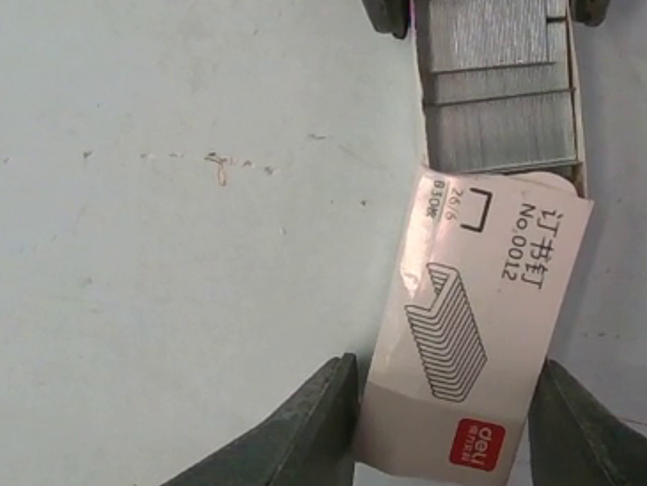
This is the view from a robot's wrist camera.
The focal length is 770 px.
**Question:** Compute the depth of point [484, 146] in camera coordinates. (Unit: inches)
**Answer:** Looks like 5.1 inches.

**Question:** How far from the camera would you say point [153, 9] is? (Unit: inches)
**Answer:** 5.5 inches from the camera.

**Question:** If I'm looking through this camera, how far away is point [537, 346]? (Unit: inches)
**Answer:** Roughly 4.9 inches.

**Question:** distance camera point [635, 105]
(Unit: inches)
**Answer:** 5.3 inches or so.

